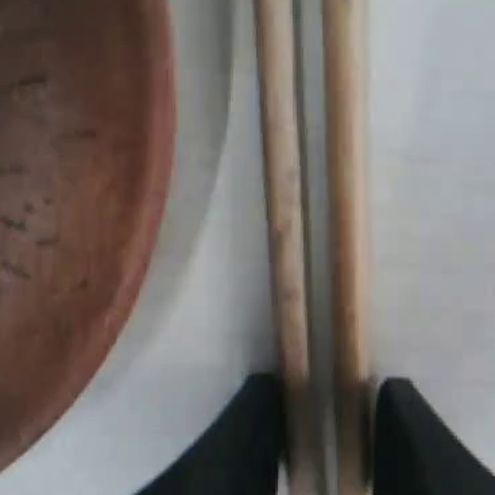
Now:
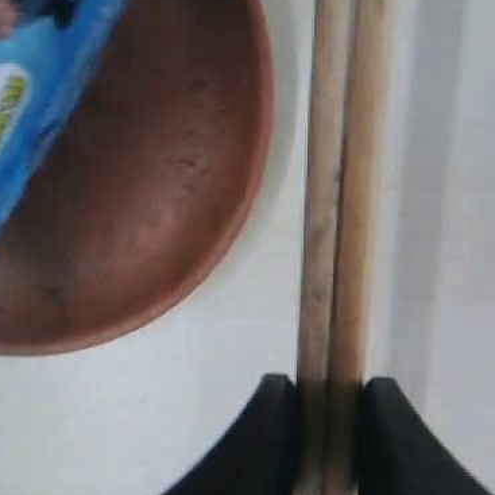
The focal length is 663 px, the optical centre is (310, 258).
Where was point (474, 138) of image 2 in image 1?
out of view
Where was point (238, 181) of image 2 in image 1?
[102, 269]
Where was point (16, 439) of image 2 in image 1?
out of view
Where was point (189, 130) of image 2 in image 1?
[8, 162]
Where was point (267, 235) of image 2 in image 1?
[166, 341]
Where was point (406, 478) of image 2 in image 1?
on the gripper
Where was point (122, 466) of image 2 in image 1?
out of view
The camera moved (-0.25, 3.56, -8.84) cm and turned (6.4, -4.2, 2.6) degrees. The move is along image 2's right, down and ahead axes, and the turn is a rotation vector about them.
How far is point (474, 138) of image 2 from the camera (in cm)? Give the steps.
Match in image 1: out of view, so can't triangulate
Estimated depth ~ 20.0 cm
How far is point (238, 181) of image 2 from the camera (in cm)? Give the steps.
Match in image 1: (102, 269)
Lens distortion: small
Corrected for the turn = (102, 269) rotated by (-6.4, 4.2, -2.6) degrees = (155, 351)
Parallax in y = 351 - 181 = 170 px
Pixels from centre = 351 - 258 = 93 px
Depth = (focal length * move down - pixels from centre * move ahead) / parallax = (663 * 3.56 - 93 * (-8.84)) / 170 = (2360.28 - (-822.12)) / 170 = 3182.4 / 170 = 18.7 cm
